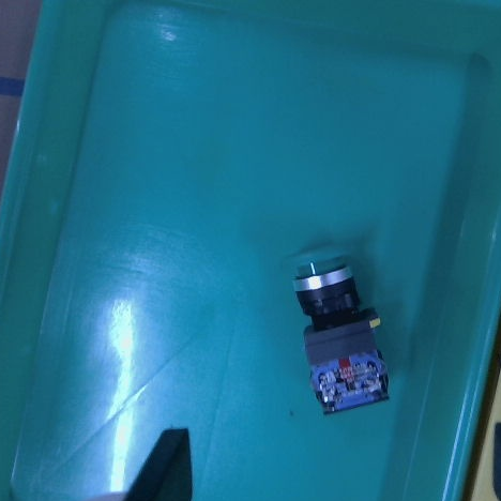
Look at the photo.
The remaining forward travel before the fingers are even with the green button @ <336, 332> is 7cm.
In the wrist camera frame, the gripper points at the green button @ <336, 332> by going up.
